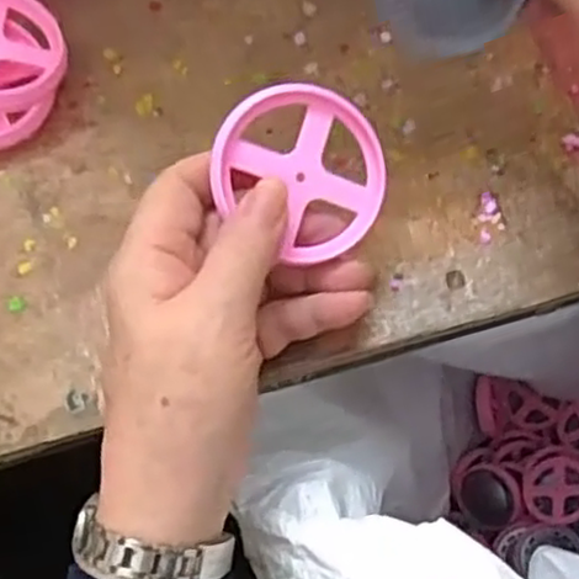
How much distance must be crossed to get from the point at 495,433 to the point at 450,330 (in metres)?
0.488

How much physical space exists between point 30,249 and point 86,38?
0.108 meters

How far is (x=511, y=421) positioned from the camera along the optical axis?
0.809m

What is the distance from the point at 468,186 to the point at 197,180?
125 millimetres

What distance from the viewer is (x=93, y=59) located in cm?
41.5

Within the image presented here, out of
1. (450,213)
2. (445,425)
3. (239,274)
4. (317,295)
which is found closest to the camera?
(239,274)

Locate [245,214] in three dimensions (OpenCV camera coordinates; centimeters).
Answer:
(-1.5, -2.6, 30.6)

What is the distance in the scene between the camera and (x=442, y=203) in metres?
0.368

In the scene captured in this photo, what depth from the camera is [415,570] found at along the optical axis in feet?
0.946

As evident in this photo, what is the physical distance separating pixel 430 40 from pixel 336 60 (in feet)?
0.305

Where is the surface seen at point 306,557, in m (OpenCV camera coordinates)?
(0.006, 0.104, 0.314)

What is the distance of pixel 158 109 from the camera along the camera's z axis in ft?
1.317

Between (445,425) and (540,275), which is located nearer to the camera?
(540,275)

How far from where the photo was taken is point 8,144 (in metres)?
0.399

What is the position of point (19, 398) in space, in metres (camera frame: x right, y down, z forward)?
(-0.111, 0.046, 0.355)

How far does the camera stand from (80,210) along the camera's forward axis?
1.267 ft

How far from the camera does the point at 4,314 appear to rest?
14.56 inches

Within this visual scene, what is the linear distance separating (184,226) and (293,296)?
0.051 meters

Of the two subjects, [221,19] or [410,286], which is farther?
[221,19]

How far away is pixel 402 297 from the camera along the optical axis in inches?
13.87

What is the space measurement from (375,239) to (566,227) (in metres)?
0.084

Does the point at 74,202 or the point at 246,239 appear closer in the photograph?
the point at 246,239

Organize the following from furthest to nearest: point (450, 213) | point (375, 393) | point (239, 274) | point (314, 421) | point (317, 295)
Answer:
point (375, 393), point (314, 421), point (450, 213), point (317, 295), point (239, 274)
